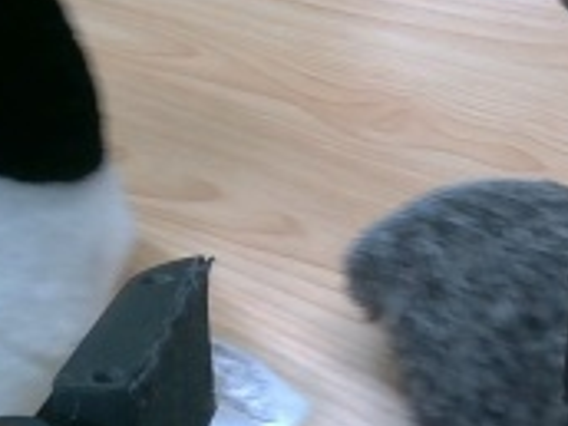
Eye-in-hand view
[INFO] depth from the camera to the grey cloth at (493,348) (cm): 16.1
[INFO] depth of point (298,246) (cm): 23.6
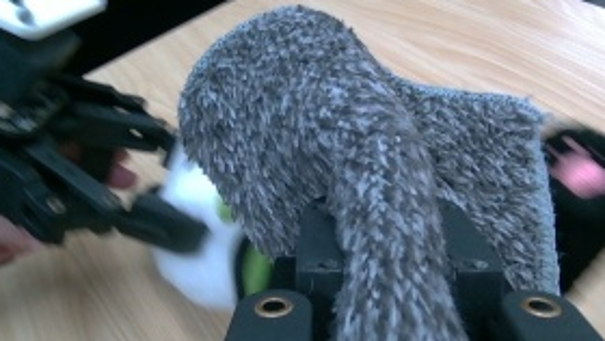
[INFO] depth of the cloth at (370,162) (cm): 9.0
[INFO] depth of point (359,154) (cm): 9.2
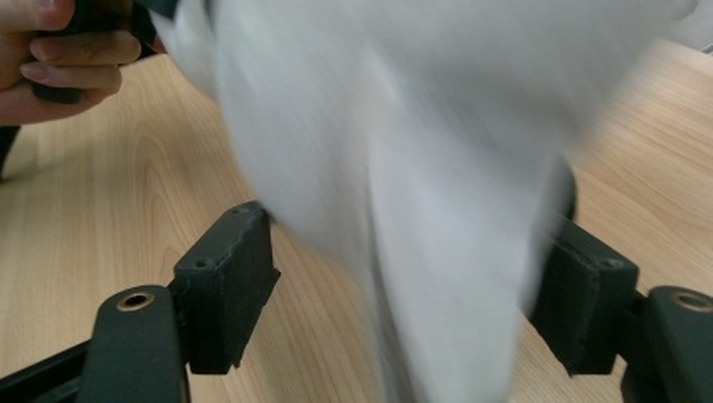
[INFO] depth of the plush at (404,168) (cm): 7.1
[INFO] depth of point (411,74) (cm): 6.9
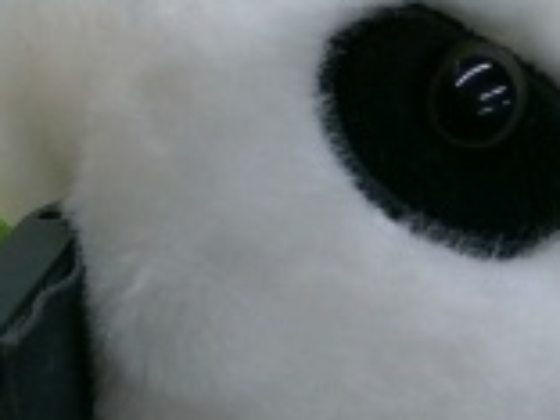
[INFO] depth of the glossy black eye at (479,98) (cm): 6.9
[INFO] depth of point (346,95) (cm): 7.0
